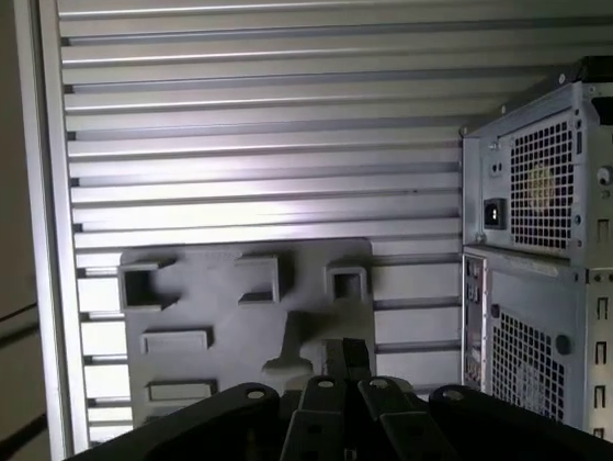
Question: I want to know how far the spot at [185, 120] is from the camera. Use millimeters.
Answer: Its depth is about 374 mm.

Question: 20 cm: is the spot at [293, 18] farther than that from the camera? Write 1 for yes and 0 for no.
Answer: 1

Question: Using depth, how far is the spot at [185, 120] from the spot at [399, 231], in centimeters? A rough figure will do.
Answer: Best guess: 21 cm.

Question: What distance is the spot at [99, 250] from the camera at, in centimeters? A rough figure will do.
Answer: It's roughly 38 cm from the lens.

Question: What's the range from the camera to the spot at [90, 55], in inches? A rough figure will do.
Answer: Close to 15 in.

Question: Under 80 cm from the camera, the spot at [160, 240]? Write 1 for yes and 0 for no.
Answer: 1

